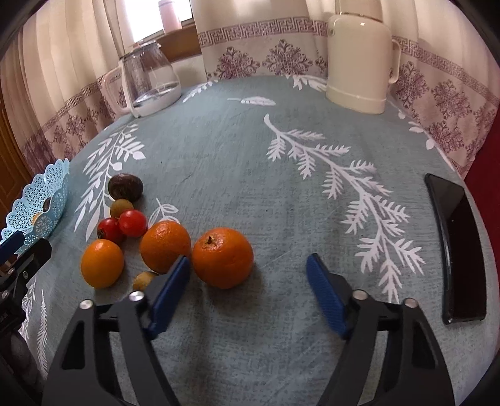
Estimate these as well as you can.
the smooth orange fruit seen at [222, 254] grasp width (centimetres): 4
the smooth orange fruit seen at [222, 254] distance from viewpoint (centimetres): 11
